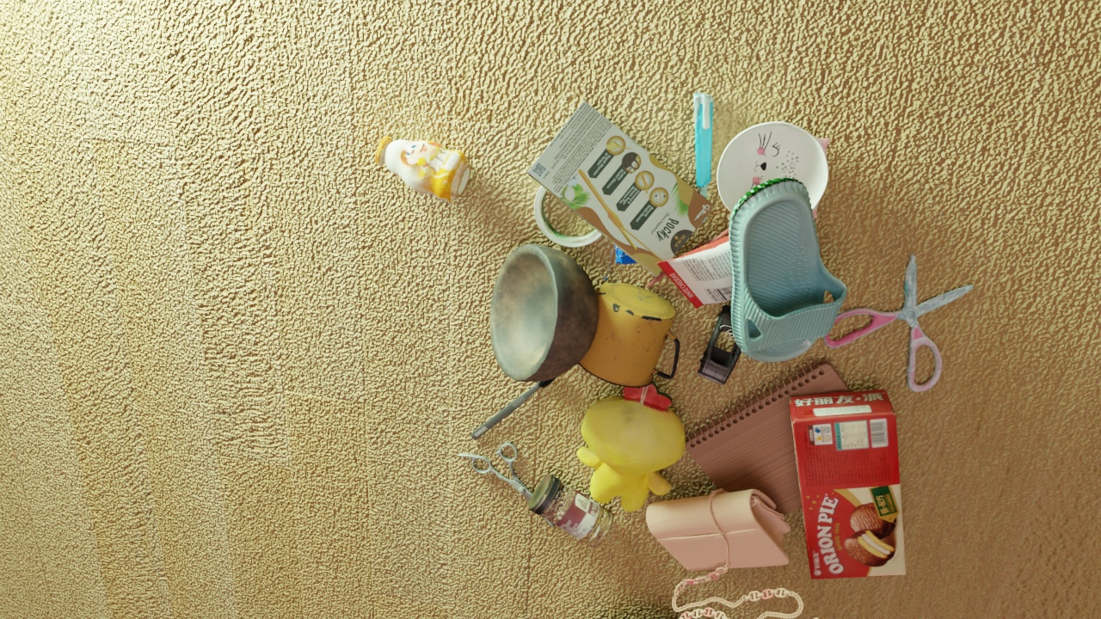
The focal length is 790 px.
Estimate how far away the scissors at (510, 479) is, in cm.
111.4
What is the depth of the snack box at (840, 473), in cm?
95.8
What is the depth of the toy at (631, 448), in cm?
101.3
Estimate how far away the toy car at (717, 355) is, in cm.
94.1
